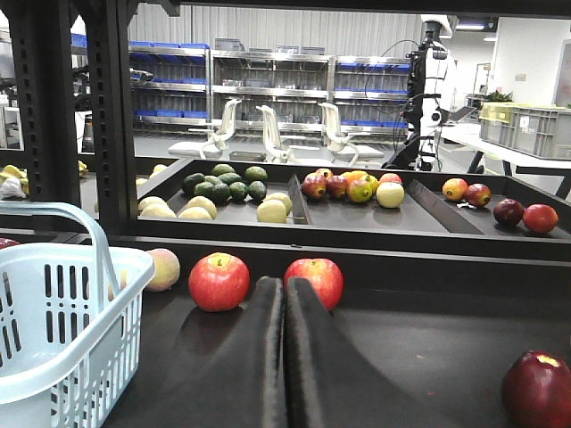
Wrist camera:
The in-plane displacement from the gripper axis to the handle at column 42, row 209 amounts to 21.5cm left and 8.1cm down.
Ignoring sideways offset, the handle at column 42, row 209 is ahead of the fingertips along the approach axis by 27.5cm.
